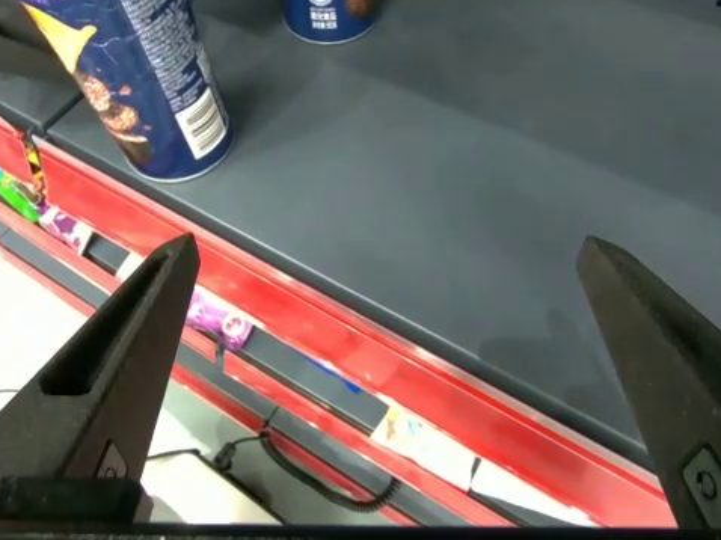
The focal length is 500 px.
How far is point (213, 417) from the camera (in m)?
1.10
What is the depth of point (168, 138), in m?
0.25
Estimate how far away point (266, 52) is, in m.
0.33
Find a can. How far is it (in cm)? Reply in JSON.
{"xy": [124, 39], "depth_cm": 19.5}
